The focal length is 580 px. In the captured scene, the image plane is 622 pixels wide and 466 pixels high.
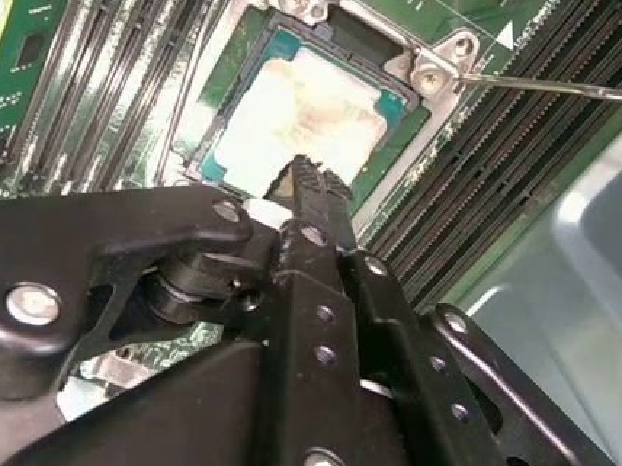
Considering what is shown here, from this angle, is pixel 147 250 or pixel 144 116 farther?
pixel 144 116

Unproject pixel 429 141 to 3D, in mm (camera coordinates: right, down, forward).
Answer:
(38, -29, 188)

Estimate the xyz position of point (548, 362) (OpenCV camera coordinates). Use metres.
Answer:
(0.072, 0.040, 0.182)

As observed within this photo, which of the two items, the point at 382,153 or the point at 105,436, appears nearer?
the point at 105,436

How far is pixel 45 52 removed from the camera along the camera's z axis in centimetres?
15.7

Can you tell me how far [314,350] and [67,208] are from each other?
43mm

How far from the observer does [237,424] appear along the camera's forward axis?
7.1 cm

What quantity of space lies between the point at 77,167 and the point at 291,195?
7.8 centimetres

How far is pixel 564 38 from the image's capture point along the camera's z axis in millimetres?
172

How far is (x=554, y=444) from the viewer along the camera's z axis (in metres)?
0.101

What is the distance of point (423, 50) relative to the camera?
168 millimetres

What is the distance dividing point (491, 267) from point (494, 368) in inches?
4.30

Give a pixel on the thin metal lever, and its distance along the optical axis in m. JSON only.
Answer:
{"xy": [574, 89], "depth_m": 0.135}

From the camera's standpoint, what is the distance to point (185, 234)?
0.099m

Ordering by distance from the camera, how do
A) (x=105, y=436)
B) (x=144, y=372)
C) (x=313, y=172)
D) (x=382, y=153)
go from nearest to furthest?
(x=105, y=436) → (x=313, y=172) → (x=382, y=153) → (x=144, y=372)

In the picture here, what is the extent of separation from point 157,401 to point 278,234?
62 millimetres

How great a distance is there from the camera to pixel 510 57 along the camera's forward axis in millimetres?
175

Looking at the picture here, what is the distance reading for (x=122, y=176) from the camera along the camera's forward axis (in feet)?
0.609
